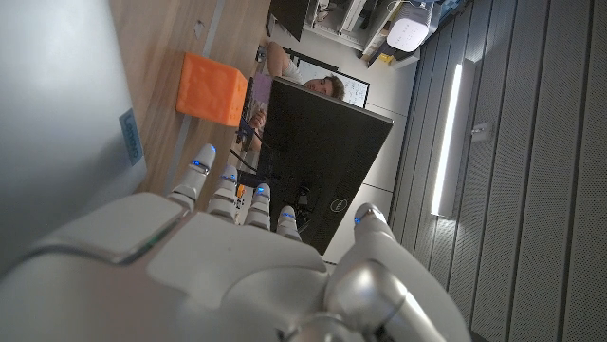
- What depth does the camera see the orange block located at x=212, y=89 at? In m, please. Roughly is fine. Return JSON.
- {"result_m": 0.22}
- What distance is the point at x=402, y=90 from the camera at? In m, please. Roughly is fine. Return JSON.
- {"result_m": 3.35}
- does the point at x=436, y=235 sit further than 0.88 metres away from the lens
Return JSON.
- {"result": true}
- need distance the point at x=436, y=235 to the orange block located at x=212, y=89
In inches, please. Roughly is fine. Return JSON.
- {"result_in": 96}
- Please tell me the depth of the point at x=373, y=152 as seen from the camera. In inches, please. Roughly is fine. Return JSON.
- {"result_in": 28}
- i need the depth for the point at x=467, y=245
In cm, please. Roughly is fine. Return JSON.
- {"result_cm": 177}
